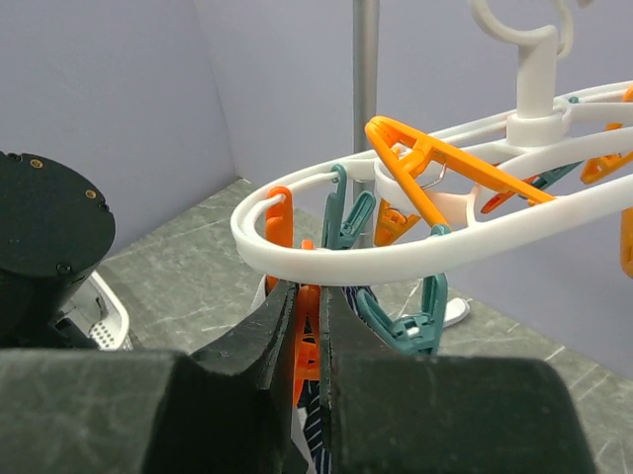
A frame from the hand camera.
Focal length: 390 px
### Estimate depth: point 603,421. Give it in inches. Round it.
20 inches from the camera.

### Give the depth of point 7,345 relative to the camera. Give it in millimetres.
Its depth is about 172 millimetres.

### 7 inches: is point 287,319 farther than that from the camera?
no

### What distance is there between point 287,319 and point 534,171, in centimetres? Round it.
Looks like 14 centimetres.

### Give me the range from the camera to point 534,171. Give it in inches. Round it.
7 inches.

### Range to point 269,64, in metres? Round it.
Roughly 0.71 metres from the viewpoint.

